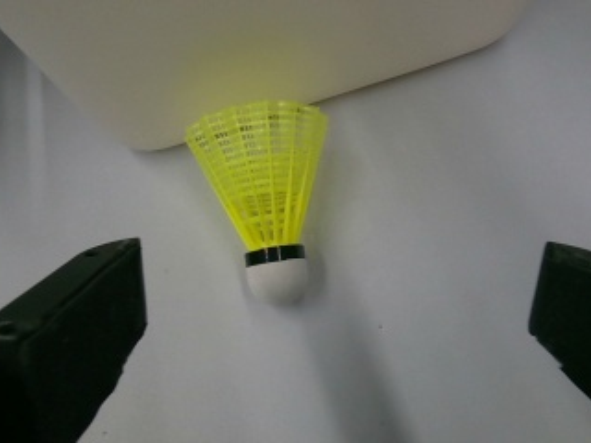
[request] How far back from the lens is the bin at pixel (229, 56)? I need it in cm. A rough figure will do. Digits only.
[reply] 17
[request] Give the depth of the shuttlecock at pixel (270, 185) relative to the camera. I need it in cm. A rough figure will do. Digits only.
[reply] 17
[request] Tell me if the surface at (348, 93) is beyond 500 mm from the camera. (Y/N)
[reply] N
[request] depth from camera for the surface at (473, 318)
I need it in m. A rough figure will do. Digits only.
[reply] 0.17
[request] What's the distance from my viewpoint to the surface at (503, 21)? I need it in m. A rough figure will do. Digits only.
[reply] 0.21
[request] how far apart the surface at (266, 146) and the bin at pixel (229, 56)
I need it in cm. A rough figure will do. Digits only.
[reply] 4
